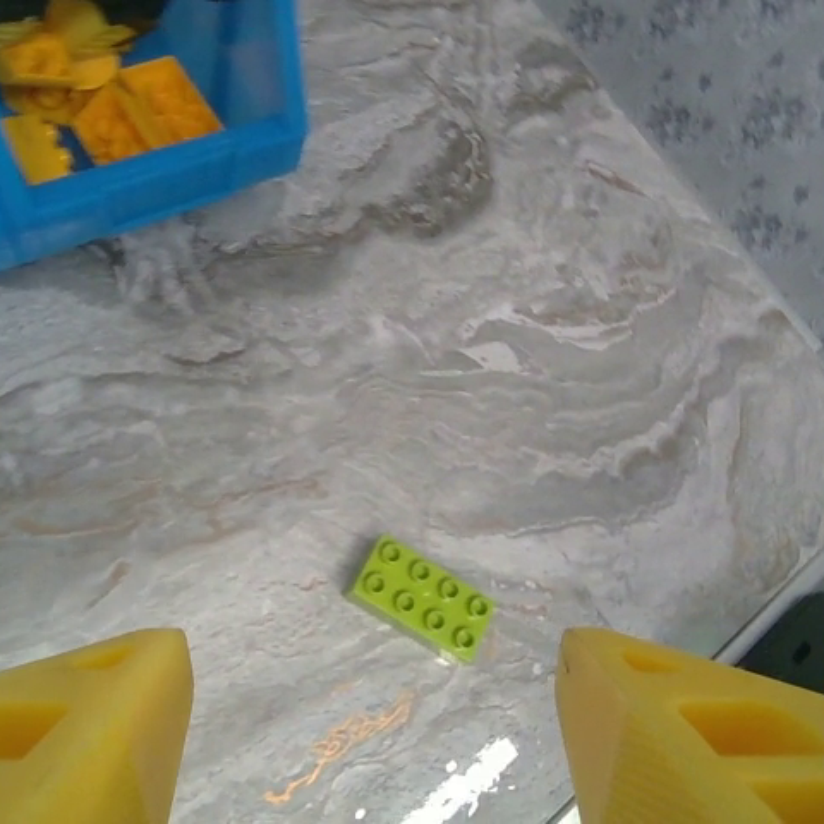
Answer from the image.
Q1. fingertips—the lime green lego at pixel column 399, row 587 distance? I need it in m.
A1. The gap from the gripper tips to the lime green lego at pixel column 399, row 587 is around 0.220 m.

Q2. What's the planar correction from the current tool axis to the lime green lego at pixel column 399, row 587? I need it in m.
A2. To line the gripper up with the lime green lego at pixel column 399, row 587 in its own frame, it should move 0.013 m to the right and 0.133 m down.

